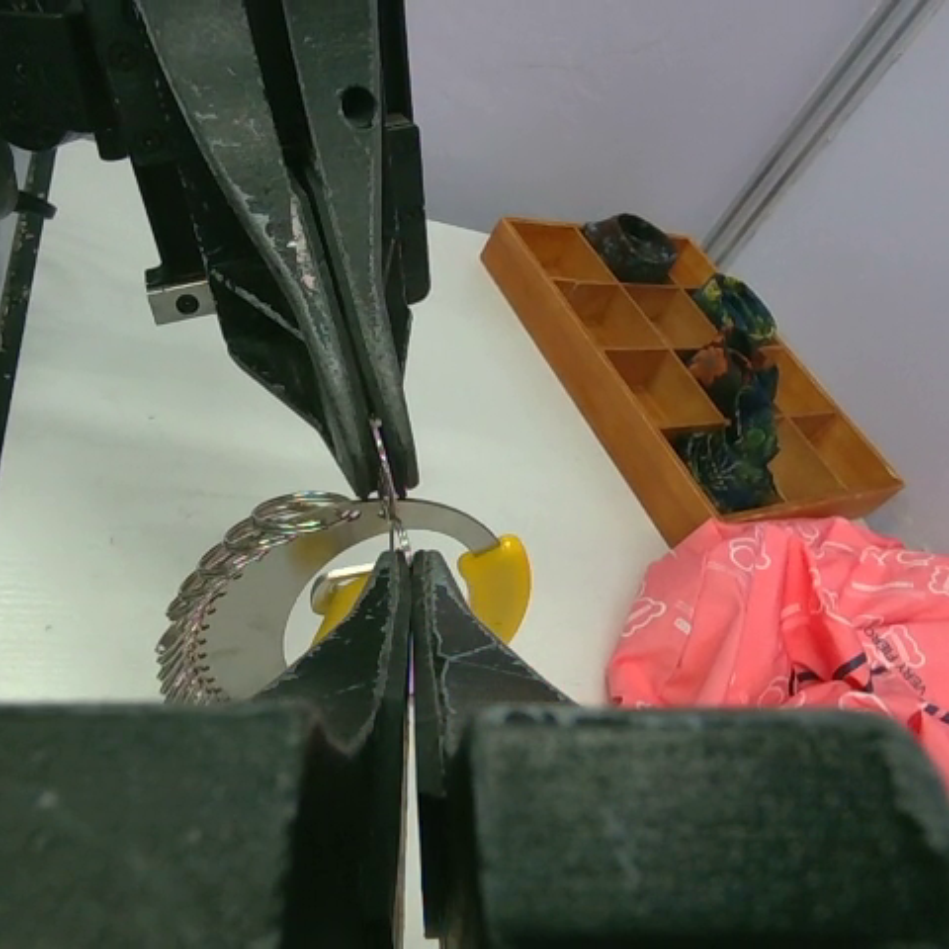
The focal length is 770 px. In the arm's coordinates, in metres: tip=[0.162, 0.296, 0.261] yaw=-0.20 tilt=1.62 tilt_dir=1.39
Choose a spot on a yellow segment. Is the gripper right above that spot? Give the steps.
Yellow segment: pixel (499, 578)
Where the gripper would land: (192, 889)
Offset right in the image ≈ 0.032 m
Offset up in the image ≈ 0.020 m
Image right, in the arm's axes = (cos(yaw), sin(yaw)) = (cos(-0.20), sin(-0.20)) = (0.980, -0.199)
Image up, in the arm's axes = (-sin(yaw), cos(yaw)) = (0.199, 0.980)
Move = offset right * image right + offset up * image up = 0.032 * (0.980, -0.199) + 0.020 * (0.199, 0.980) = (0.035, 0.013) m
Goal = tip + move = (0.162, 0.296) + (0.035, 0.013) = (0.197, 0.309) m
Distance to move = sqrt(0.035^2 + 0.013^2) = 0.037 m
Lined up (within 0.02 m)? 0.037 >= 0.02, so no
